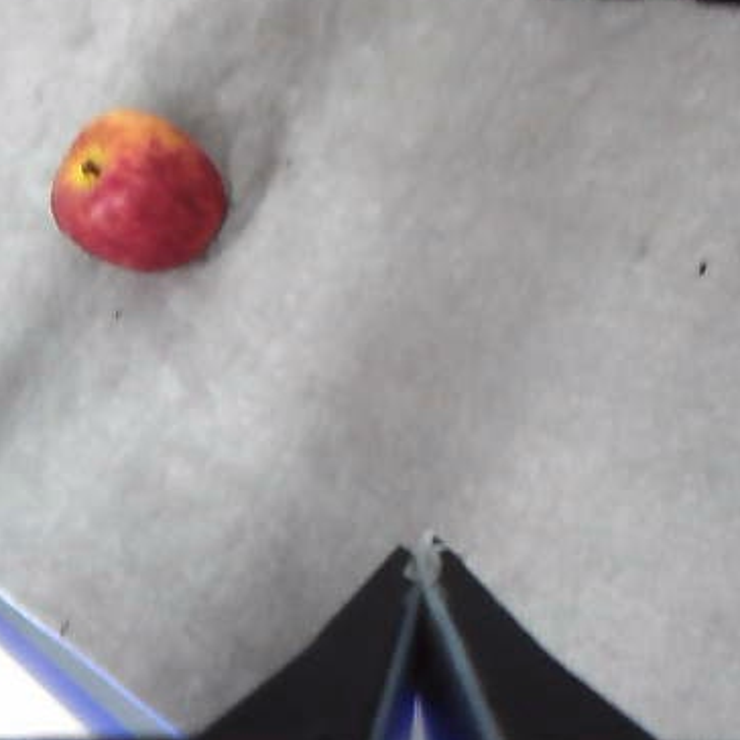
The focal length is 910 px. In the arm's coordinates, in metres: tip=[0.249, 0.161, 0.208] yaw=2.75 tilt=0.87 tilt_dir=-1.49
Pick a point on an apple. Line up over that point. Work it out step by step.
Apple: at (139, 198)
Where the gripper would land: (713, 676)
Gap right in the image ≈ -0.218 m
Gap up in the image ≈ 0.205 m
Image right, in the arm's axes = (cos(yaw), sin(yaw)) = (cos(2.75), sin(2.75)) = (-0.924, 0.382)
Image up, in the arm's axes = (-sin(yaw), cos(yaw)) = (-0.382, -0.924)
Move = gap right · image right + gap up · image up = -0.218 · (-0.924, 0.382) + 0.205 · (-0.382, -0.924) = (0.123, -0.273) m
Target = tip + move = (0.249, 0.161) + (0.123, -0.273) = (0.372, -0.112) m
Length of the move = √(0.123² + (-0.273)²) = 0.299 m
Lined up before moving (within 0.02 m)? 0.299 ≥ 0.02, so no
